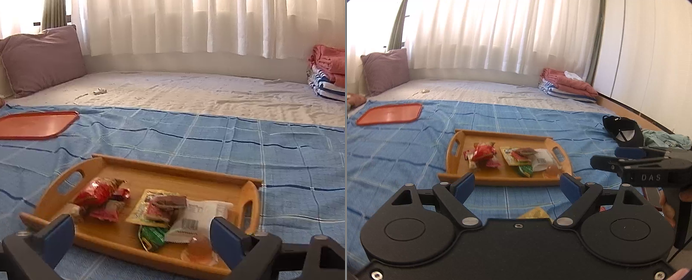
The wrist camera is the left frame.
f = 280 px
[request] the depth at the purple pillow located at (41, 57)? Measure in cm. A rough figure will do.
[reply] 148 cm.
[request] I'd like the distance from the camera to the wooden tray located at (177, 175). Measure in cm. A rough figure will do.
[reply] 56 cm.
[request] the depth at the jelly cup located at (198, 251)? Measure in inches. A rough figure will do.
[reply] 14 in.
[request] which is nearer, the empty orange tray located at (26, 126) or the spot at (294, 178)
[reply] The spot at (294, 178).
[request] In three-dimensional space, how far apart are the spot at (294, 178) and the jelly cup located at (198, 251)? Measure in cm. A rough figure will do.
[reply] 32 cm.
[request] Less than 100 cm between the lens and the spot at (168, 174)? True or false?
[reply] True.
